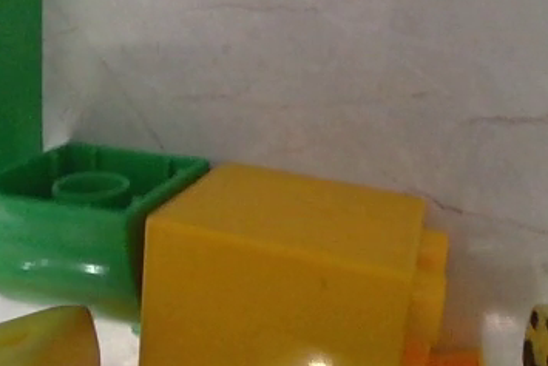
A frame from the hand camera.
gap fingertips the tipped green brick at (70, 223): 4 cm
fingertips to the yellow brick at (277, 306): 1 cm
